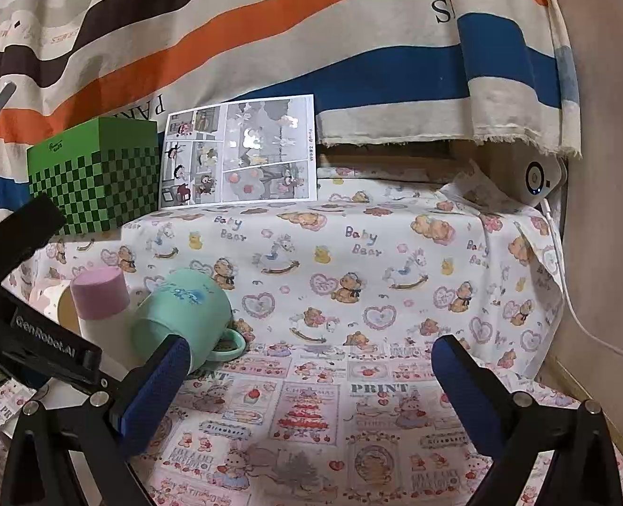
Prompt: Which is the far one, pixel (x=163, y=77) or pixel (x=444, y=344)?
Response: pixel (x=163, y=77)

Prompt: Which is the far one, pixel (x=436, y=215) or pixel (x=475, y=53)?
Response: pixel (x=436, y=215)

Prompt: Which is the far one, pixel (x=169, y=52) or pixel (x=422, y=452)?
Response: pixel (x=169, y=52)

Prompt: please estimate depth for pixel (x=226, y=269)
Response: 11.8in

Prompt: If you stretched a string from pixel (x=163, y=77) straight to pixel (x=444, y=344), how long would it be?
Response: 19.9in

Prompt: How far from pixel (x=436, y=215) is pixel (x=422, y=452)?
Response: 8.7in

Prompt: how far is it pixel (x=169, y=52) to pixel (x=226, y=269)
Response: 14.7in

